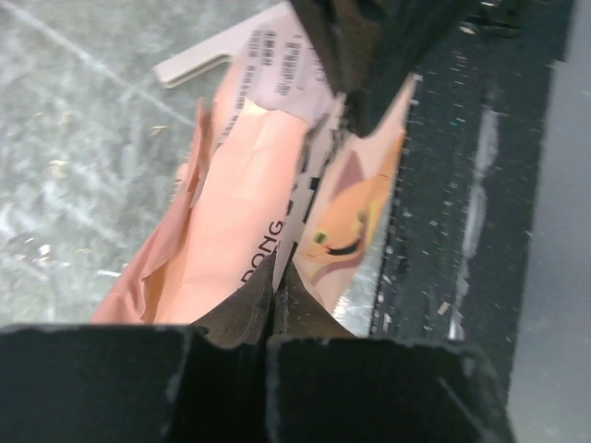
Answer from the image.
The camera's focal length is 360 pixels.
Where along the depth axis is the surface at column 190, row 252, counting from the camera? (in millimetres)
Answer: 168 mm.
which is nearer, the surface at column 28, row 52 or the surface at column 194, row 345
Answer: The surface at column 194, row 345.
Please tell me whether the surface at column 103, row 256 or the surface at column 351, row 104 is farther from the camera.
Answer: The surface at column 103, row 256.
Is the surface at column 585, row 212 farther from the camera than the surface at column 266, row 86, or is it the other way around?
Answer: The surface at column 585, row 212.
